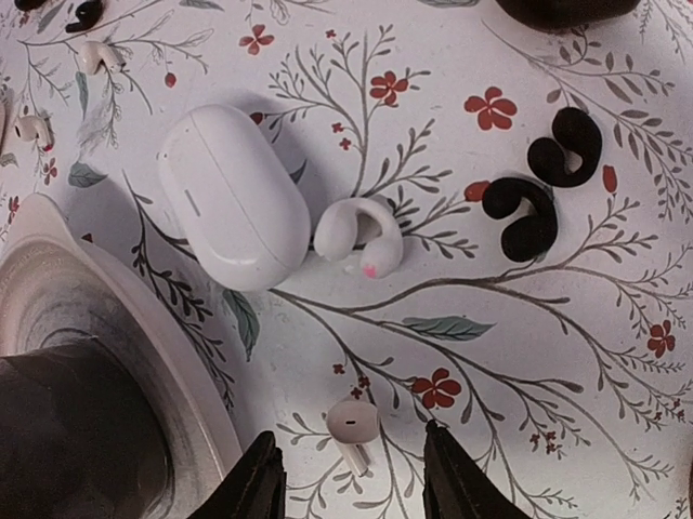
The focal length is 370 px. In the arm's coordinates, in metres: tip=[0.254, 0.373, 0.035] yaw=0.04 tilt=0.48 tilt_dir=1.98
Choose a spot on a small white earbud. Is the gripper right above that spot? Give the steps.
Small white earbud: pixel (94, 53)
Where the gripper would land: (361, 422)
Gap right in the image ≈ -0.128 m
Gap up in the image ≈ 0.157 m
Image right, in the arm's axes = (cos(yaw), sin(yaw)) = (cos(0.04), sin(0.04)) = (0.999, 0.040)
Image up, in the arm's axes = (-sin(yaw), cos(yaw)) = (-0.040, 0.999)
Move = gap right * image right + gap up * image up = -0.128 * (0.999, 0.040) + 0.157 * (-0.040, 0.999) = (-0.134, 0.152) m
New position = tip + move = (0.254, 0.373) + (-0.134, 0.152) = (0.120, 0.525) m
Length of the move = sqrt((-0.134)^2 + 0.152^2) = 0.203 m
Lined up (within 0.02 m)? 0.203 >= 0.02, so no
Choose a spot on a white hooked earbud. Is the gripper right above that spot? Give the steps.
White hooked earbud: pixel (338, 227)
Where the gripper would land: (361, 422)
Gap right in the image ≈ -0.006 m
Gap up in the image ≈ 0.061 m
Image right, in the arm's axes = (cos(yaw), sin(yaw)) = (cos(0.04), sin(0.04)) = (0.999, 0.040)
Image up, in the arm's axes = (-sin(yaw), cos(yaw)) = (-0.040, 0.999)
Move = gap right * image right + gap up * image up = -0.006 * (0.999, 0.040) + 0.061 * (-0.040, 0.999) = (-0.008, 0.061) m
New position = tip + move = (0.254, 0.373) + (-0.008, 0.061) = (0.246, 0.434) m
Length of the move = sqrt((-0.008)^2 + 0.061^2) = 0.062 m
Lined up (within 0.02 m)? 0.062 >= 0.02, so no
